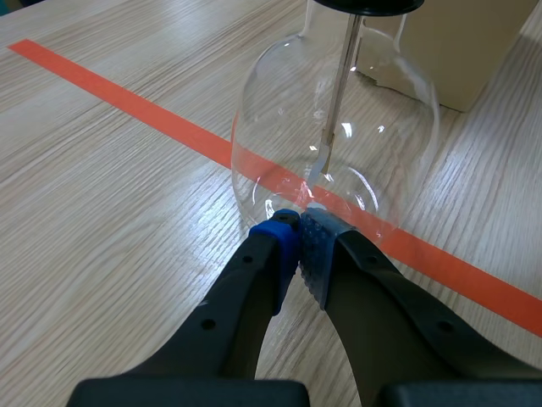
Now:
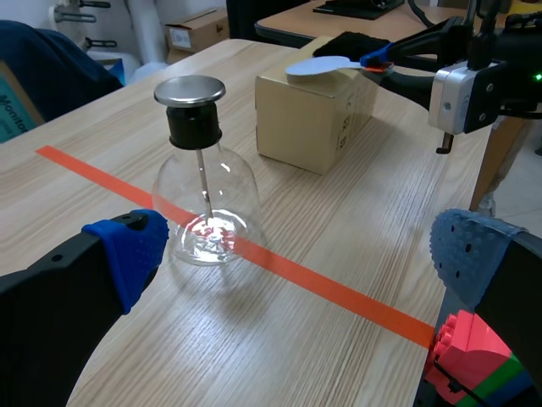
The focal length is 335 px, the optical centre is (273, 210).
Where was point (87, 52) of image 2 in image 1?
out of view
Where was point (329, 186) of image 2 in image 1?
[479, 130]
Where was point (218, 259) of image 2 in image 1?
hidden
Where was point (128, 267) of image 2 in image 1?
on the gripper
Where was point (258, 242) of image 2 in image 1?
[391, 220]
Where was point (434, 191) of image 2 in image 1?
out of view
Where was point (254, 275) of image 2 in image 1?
hidden
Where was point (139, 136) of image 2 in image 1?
[168, 35]
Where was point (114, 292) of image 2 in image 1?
on the gripper
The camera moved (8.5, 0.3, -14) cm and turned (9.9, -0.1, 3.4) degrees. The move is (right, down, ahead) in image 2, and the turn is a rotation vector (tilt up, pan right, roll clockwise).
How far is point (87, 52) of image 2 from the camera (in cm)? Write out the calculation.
In image 1: out of view, so can't triangulate
Depth by eye ~ 230.9 cm
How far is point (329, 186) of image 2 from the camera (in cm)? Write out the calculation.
In image 1: (479, 130)
Lens distortion: small
Without the rotation = (479, 130) rotated by (-9.9, 0.1, -3.4) degrees = (471, 178)
Shift in x = 471 - 329 = 142 px
Pixels from centre = 471 - 273 = 198 px
Depth = (focal length * move right - pixels from centre * move ahead) / shift = (335 * 8.5 - 198 * (-14)) / 142 = (2847.5 - (-2772)) / 142 = 5619.5 / 142 = 39.6 cm
